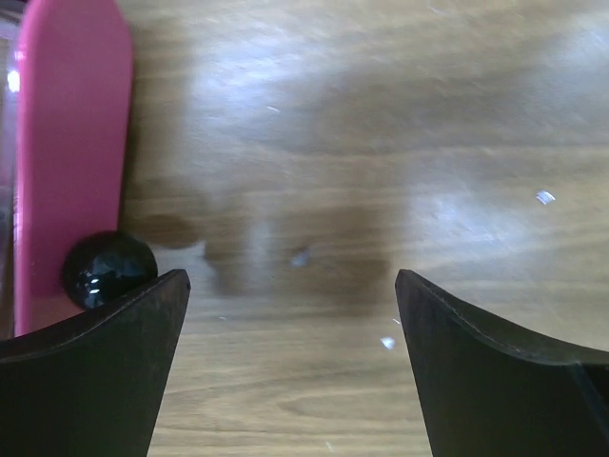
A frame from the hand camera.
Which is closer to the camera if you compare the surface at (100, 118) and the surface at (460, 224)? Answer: surface at (100, 118)
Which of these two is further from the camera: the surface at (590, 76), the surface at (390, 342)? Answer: surface at (390, 342)
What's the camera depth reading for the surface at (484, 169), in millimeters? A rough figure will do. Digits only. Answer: 146
